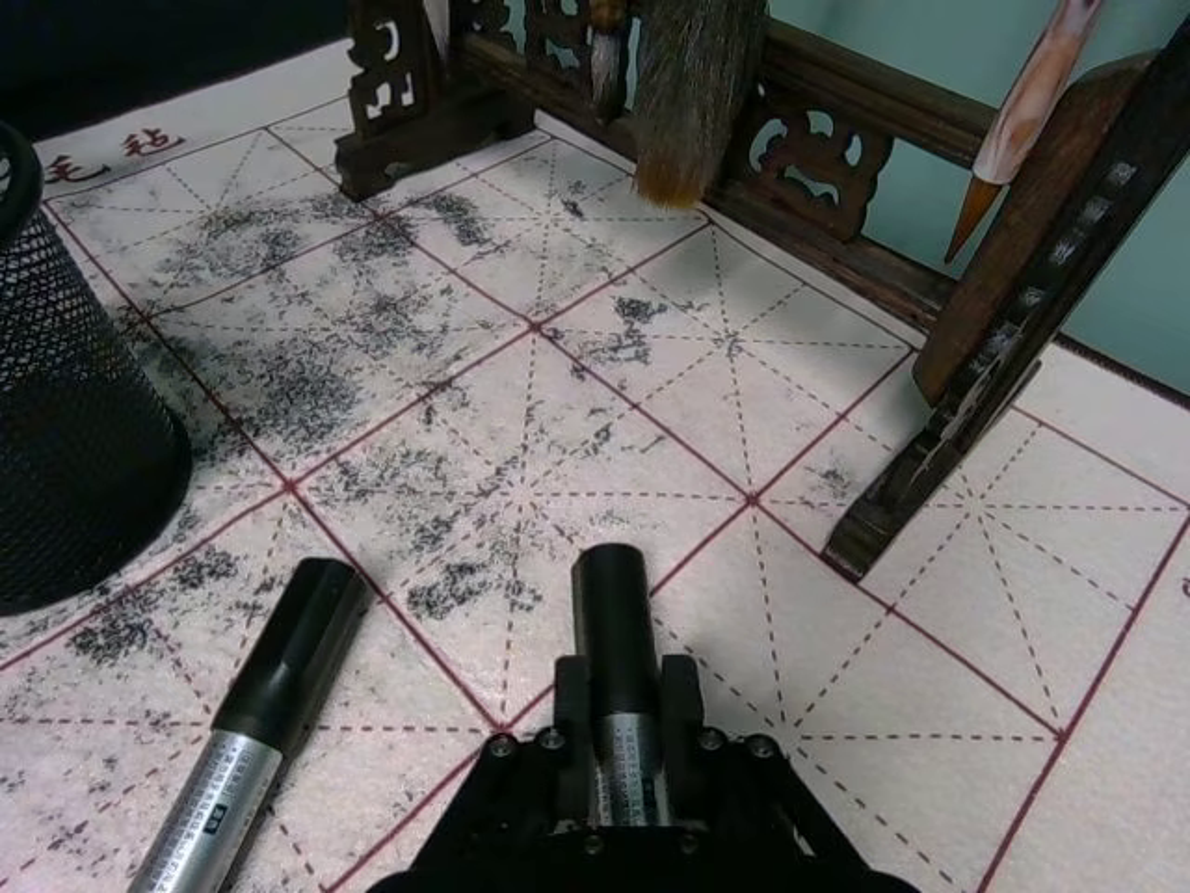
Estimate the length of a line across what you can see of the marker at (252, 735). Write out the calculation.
Real size ≈ 1.9 cm
Opposite edges: (216, 716), (290, 756)
Size in pixels = sqrt((290 - 216)^2 + (756 - 716)^2) = 84 px
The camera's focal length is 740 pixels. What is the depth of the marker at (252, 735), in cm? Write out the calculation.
Depth = focal length * real size / size in pixels = 740 * 1.9 / 84 = 16.7 cm
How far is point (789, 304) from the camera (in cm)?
28.6
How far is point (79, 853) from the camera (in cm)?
16.2
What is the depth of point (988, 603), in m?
0.207
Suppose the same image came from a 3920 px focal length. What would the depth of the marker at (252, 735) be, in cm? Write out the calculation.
Depth = focal length * real size / size in pixels = 3920 * 1.9 / 84 = 88.7 cm
